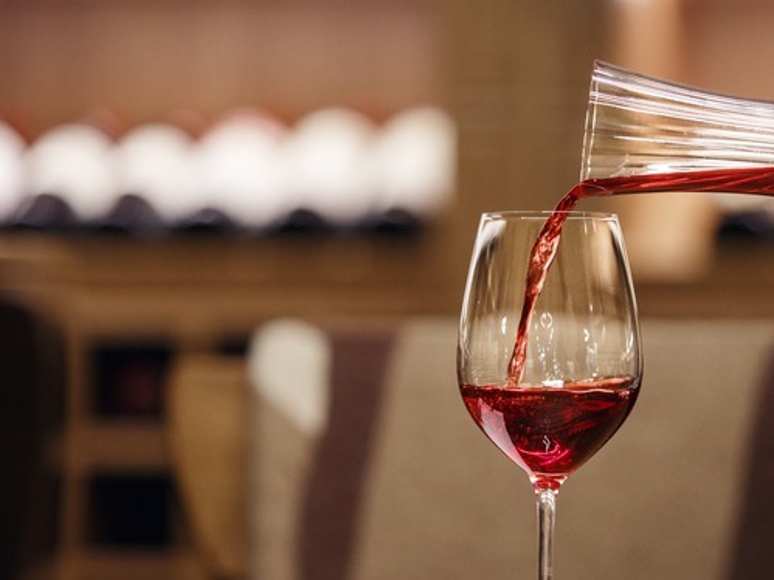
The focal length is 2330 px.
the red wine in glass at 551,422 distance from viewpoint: 115.1 centimetres
